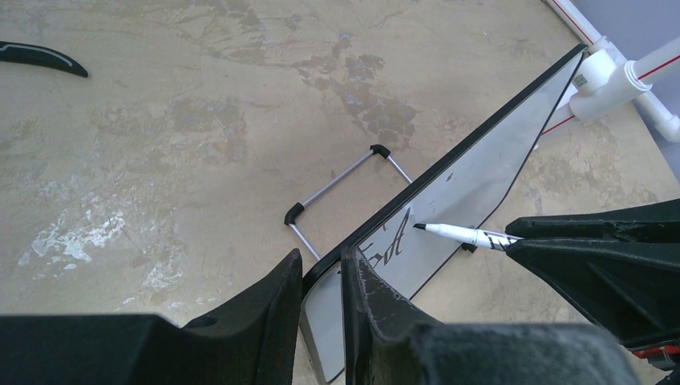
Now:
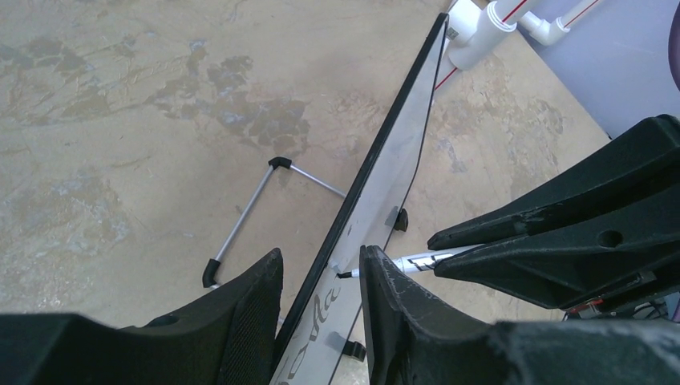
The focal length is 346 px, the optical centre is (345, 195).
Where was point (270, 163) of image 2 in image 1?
[372, 147]
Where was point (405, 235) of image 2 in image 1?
[470, 258]
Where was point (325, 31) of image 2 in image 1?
[453, 60]
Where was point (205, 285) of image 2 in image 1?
[286, 222]
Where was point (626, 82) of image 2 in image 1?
out of view
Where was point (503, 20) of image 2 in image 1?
[639, 78]
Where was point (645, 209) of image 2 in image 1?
out of view
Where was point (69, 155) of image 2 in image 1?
[224, 84]
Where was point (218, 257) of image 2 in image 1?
[304, 204]
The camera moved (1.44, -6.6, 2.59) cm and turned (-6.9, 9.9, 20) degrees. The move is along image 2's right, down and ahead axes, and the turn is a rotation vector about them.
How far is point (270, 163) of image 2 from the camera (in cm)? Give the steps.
Match in image 1: (372, 147)
Lens distortion: small
With the camera's turn undone = (372, 147) rotated by (6.9, -9.9, -20) degrees = (287, 108)
Disparity in y = 108 - 163 = -55 px
Pixels from centre = 108 - 195 = -87 px
Depth = (focal length · move down - pixels from centre · move ahead) / disparity = (346 · (-6.6) - (-87) · 2.59) / (-55) = (-2283.6 - (-225.33)) / (-55) = -2058.27 / (-55) = 37.4 cm
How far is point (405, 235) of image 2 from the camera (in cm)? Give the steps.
Match in image 1: (470, 258)
Lens distortion: small
With the camera's turn undone = (470, 258) rotated by (6.9, -9.9, -20) degrees = (412, 181)
Disparity in y = 181 - 235 = -54 px
Pixels from centre = 181 - 195 = -14 px
Depth = (focal length · move down - pixels from centre · move ahead) / disparity = (346 · (-6.6) - (-14) · 2.59) / (-54) = (-2283.6 - (-36.26)) / (-54) = -2247.34 / (-54) = 41.6 cm
